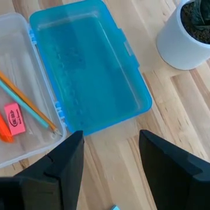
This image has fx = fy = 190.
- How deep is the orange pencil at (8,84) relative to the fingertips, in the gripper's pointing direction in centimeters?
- 18.5 cm.
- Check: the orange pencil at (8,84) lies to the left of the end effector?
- Yes.
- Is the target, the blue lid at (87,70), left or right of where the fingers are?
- Left.
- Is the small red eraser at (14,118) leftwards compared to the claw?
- Yes.
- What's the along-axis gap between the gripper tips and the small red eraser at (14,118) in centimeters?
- 15.4 cm.
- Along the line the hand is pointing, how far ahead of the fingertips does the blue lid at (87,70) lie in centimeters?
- 22.5 cm.
